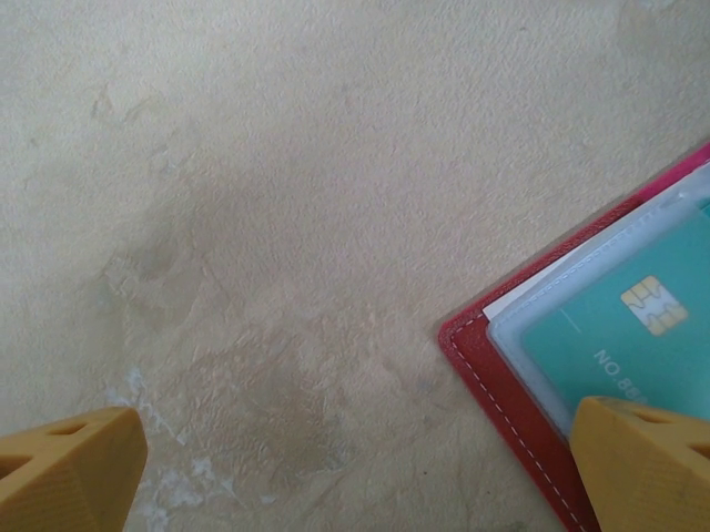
Q: Depth check: which is nearer the camera, point (450, 176) or point (215, 27)?
A: point (450, 176)
Q: Camera-to-point (292, 248) range? A rough figure will do.
A: 12 cm
Q: What's the range from the camera to point (675, 186)? A rough figure will do.
A: 10 cm
Q: Give the depth of point (53, 207) relative to the camera. A rough figure will do.
A: 14 cm
